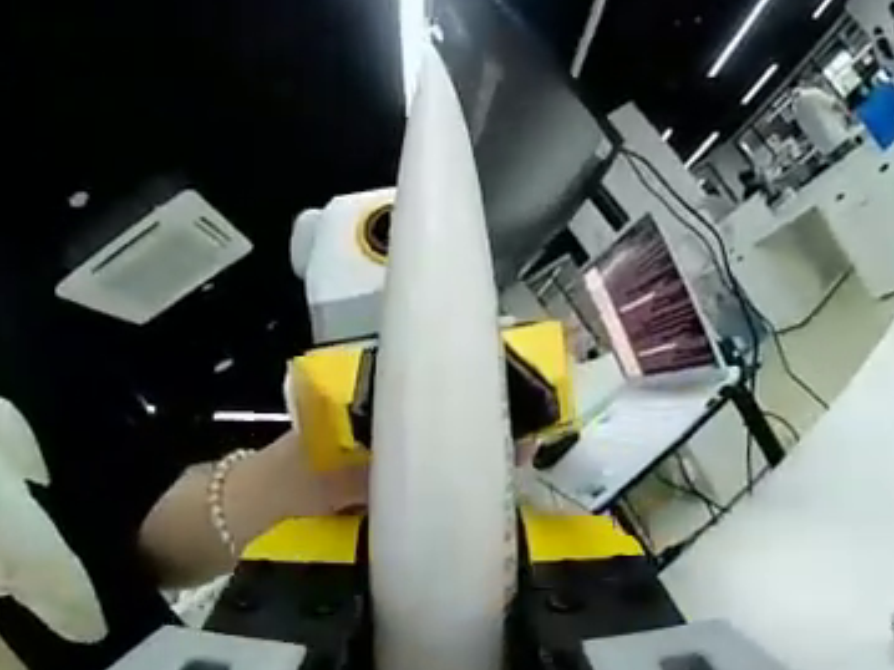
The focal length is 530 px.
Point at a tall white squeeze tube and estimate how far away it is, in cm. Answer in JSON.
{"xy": [422, 569], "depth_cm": 7.3}
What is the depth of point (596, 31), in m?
3.681
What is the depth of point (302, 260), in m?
0.242
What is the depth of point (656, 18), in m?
3.872
